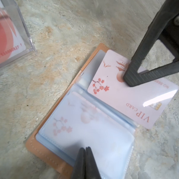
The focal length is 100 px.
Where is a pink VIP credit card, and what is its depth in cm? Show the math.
Location: (132, 95)
Opposite edges: (98, 67), (164, 108)
Size in pixels = √((164 - 98)² + (108 - 67)²) = 78 px
Actual size ≈ 8.5 cm
Depth = focal length × actual size / size in pixels = 100 × 8.5 / 78 = 10.9 cm
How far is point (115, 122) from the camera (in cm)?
11.7
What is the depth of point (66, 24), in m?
0.16
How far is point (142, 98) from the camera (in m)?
0.11
